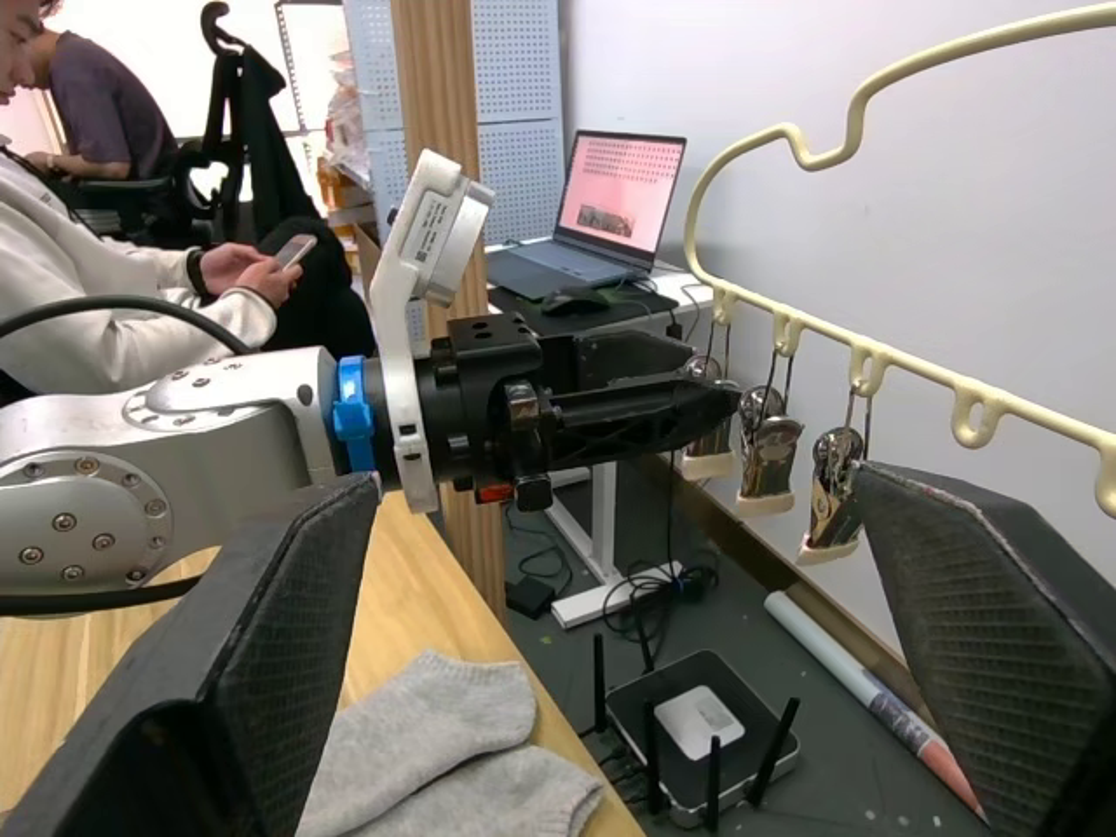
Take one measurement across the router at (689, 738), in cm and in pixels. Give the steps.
Real size ≈ 30.3 cm
Edge pixels: (595, 725), (797, 753)
Apparent size = √((797 - 595)² + (753 - 725)²) = 204 px
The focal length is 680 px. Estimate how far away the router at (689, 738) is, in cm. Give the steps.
Depth = focal length · real size / apparent size = 680 · 30.3 / 204 = 101.0 cm
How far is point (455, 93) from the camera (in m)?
0.43
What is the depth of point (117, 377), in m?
0.73
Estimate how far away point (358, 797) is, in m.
0.34
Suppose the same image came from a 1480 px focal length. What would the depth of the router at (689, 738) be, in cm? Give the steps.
Depth = focal length · real size / apparent size = 1480 · 30.3 / 204 = 219.8 cm
